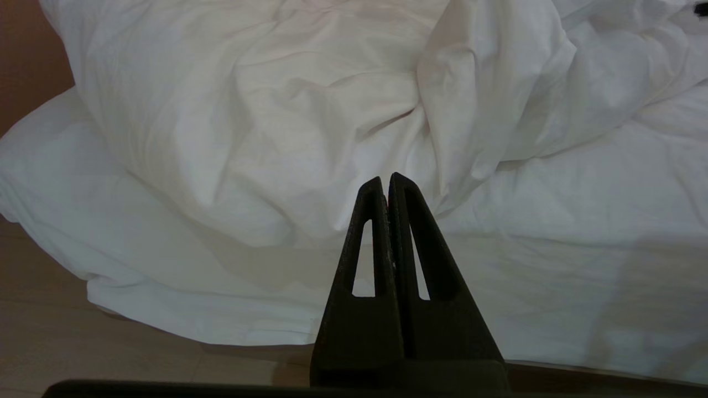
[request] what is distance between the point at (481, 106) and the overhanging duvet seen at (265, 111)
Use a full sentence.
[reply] The point at (481, 106) and the overhanging duvet seen at (265, 111) are 18.2 centimetres apart.
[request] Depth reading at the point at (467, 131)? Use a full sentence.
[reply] The point at (467, 131) has a depth from the camera of 29.9 centimetres.
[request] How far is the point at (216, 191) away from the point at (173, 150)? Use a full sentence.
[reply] The vector from the point at (216, 191) to the point at (173, 150) has a length of 5.4 centimetres.
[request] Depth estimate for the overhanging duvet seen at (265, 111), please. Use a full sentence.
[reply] In this image, the depth of the overhanging duvet seen at (265, 111) is roughly 29.8 centimetres.
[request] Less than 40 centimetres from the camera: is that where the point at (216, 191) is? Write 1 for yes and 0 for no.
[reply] 1
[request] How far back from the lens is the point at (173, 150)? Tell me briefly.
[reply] The depth of the point at (173, 150) is 29.8 centimetres.
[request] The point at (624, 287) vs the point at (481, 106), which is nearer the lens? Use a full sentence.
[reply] Between the point at (481, 106) and the point at (624, 287), the nearer to the camera turns out to be the point at (481, 106).
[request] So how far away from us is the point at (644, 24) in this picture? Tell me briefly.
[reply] The camera depth at the point at (644, 24) is 42.0 centimetres.
